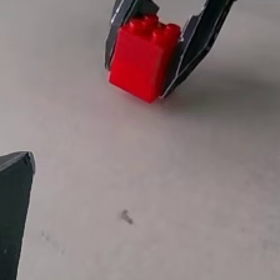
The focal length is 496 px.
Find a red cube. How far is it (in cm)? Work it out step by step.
Position in the image: (146, 59)
Endpoints: (130, 93), (156, 15)
Size in the image = √((156 - 130)² + (93 - 15)²) = 82 px
Real size ≈ 4.9 cm
Depth = focal length · real size / size in the image = 496 · 4.9 / 82 = 29.6 cm
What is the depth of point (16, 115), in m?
0.289
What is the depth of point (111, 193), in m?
0.251
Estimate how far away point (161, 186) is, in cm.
25.6
